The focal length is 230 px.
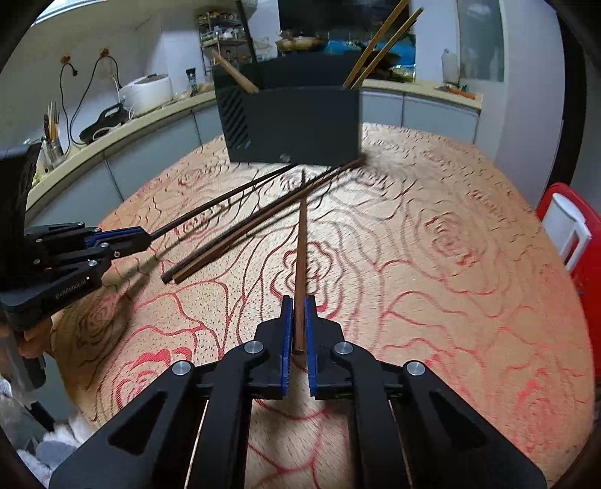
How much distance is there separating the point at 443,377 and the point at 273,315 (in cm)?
11.7

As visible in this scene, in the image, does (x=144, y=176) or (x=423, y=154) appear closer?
(x=423, y=154)

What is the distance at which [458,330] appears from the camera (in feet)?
0.401

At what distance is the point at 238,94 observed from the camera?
0.269 metres

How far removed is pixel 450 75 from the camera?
898 millimetres

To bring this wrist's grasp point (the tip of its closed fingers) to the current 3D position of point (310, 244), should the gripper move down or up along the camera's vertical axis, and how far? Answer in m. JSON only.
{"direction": "up", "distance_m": 0.038}

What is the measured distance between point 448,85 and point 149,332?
1.709 m

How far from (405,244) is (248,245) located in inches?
5.46

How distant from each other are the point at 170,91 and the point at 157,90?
9.8 cm

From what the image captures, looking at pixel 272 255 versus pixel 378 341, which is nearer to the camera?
pixel 378 341

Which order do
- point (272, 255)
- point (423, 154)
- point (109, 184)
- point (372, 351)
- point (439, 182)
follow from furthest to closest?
point (109, 184) > point (423, 154) > point (439, 182) > point (272, 255) > point (372, 351)

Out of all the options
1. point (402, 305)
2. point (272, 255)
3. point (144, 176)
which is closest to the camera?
point (402, 305)

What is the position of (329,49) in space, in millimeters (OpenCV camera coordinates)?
(210, -1356, 1153)

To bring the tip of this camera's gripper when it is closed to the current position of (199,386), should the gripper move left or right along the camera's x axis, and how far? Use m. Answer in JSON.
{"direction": "left", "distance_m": 0.035}

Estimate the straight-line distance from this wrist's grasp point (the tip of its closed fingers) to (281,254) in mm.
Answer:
69

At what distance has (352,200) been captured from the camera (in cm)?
24.3

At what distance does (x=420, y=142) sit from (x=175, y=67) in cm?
134.9

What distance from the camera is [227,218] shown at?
0.773 feet

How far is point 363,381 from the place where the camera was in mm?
61

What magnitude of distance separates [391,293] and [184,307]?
0.153 metres

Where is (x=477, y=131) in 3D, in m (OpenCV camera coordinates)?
(0.850, -0.546, 0.752)

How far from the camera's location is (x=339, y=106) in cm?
24.6

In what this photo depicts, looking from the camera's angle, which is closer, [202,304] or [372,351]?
[372,351]

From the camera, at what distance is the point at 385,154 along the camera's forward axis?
34.4 centimetres

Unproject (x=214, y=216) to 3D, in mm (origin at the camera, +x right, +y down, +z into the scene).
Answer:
(-92, -32, 240)

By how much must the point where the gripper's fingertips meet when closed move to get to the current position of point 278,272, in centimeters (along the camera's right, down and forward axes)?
(-1.7, -1.7, 4.6)

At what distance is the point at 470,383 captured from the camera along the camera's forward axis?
0.094 metres
